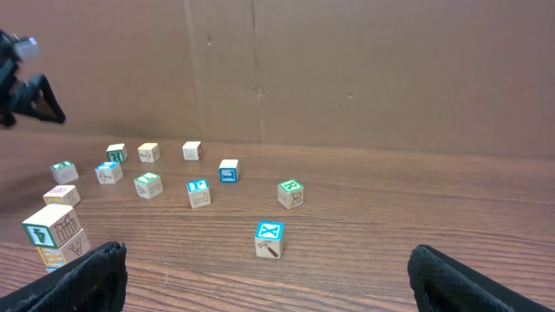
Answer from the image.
[request] How much further from the lens than the surface at [70, 280] is the surface at [190, 264]?
[reply] 10.3 inches
